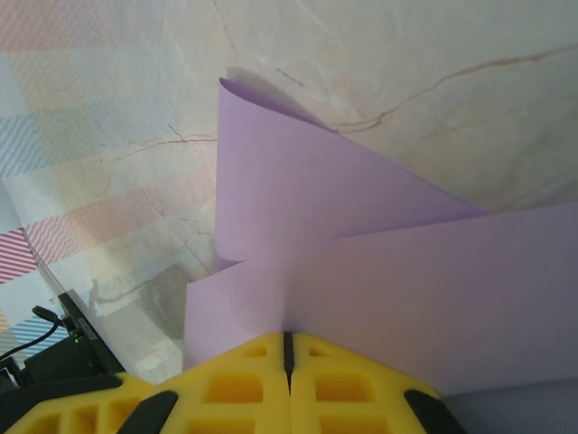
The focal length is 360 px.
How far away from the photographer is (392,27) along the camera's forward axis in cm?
4.6

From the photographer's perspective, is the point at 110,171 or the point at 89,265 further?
the point at 89,265

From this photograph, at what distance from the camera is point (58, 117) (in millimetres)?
175

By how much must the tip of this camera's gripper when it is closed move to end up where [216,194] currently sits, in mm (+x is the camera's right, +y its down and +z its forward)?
(-19, -41, 0)

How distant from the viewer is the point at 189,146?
0.095 m

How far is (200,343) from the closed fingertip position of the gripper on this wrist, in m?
0.066

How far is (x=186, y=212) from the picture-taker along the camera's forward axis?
0.367 feet

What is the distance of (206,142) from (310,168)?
35 mm

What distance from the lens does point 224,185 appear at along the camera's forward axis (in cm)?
8.8

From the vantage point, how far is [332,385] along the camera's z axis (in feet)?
0.230

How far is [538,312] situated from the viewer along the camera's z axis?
0.152ft

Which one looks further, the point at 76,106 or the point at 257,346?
the point at 76,106

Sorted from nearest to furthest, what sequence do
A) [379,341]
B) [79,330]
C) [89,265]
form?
[379,341] → [89,265] → [79,330]

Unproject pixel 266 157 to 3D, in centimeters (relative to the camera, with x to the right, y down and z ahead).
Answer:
(-0.4, -1.2, 7.3)

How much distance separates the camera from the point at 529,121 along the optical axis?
40 mm

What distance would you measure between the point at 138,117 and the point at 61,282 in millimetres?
424

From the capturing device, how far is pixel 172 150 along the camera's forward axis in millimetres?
102

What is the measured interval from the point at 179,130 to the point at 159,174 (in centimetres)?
2.5

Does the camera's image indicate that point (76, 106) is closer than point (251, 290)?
No

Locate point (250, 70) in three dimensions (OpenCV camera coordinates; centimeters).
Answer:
(-0.7, -2.8, 6.8)

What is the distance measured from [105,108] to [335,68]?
0.341 ft

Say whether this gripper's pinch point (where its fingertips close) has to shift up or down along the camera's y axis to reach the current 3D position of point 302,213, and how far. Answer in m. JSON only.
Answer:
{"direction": "up", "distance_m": 0.036}

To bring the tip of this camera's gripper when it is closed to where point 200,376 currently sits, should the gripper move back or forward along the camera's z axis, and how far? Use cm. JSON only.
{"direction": "back", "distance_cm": 2.5}

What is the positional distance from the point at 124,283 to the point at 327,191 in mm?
180

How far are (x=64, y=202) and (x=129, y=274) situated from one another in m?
0.095

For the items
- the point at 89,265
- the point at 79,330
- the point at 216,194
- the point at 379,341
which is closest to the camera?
the point at 379,341

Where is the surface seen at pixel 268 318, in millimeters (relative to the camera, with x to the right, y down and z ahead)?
(-4, 28, 99)
